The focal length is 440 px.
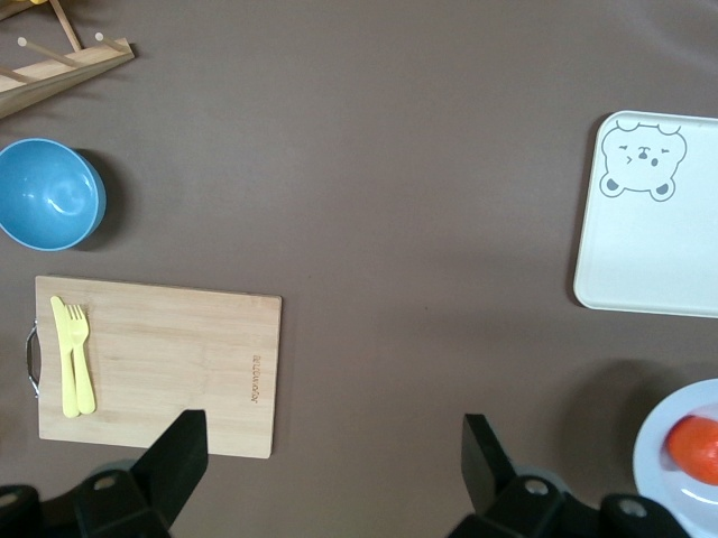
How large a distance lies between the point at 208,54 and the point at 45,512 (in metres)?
0.578

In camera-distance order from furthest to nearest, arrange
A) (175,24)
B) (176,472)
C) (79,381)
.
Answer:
(79,381) > (175,24) > (176,472)

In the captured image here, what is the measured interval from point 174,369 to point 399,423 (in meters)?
0.329

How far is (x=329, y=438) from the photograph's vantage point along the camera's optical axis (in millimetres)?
634

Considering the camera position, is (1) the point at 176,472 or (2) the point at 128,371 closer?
(1) the point at 176,472

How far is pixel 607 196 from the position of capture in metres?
0.589

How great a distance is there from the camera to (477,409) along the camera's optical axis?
633mm

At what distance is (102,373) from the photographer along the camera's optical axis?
0.601m

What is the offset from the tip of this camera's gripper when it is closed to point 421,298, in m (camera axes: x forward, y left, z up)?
(0.443, -0.092, 0.028)

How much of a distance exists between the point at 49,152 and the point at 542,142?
62.9cm

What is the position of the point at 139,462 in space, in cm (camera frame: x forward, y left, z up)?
(11.6, 6.0, -5.1)

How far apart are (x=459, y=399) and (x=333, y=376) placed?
7.30 inches

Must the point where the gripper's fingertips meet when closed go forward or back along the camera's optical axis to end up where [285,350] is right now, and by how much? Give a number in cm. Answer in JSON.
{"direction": "forward", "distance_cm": 44.8}

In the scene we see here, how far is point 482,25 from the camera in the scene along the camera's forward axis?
555mm

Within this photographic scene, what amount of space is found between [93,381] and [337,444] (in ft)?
1.162

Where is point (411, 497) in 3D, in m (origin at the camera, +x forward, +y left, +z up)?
(0.651, -0.073, -0.336)

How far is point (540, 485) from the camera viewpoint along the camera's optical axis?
0.343 ft

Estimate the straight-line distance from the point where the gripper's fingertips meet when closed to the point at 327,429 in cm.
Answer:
49.8

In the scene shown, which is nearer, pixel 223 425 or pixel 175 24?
pixel 175 24

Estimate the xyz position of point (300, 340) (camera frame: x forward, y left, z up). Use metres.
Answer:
(0.611, 0.088, -0.093)

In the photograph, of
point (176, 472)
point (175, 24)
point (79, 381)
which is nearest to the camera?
point (176, 472)

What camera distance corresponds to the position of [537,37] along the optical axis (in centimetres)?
55.9

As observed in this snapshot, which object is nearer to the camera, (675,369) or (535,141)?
(535,141)

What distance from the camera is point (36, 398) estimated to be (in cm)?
61.5

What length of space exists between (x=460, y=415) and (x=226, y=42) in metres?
0.600

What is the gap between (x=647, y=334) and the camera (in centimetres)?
62.3

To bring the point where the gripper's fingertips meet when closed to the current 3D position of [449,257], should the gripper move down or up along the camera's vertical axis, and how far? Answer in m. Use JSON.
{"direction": "up", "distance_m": 0.085}
